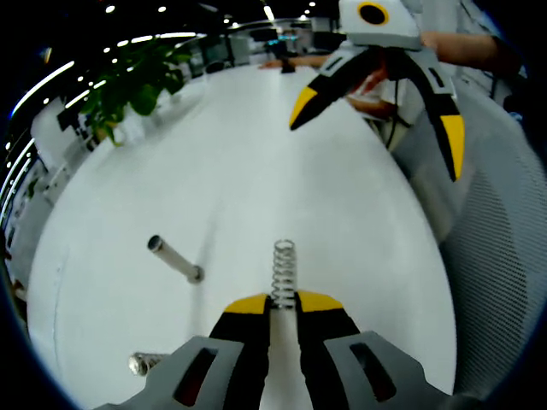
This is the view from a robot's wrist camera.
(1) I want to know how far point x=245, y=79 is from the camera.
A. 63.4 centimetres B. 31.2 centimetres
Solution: A
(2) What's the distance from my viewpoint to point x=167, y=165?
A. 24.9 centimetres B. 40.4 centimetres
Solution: A
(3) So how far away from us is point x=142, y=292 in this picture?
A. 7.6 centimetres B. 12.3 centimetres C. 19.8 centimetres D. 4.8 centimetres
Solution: B
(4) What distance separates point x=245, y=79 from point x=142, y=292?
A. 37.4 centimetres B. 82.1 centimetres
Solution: B
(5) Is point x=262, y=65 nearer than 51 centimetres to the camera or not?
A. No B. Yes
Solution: A
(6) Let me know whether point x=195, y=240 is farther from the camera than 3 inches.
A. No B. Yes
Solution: B
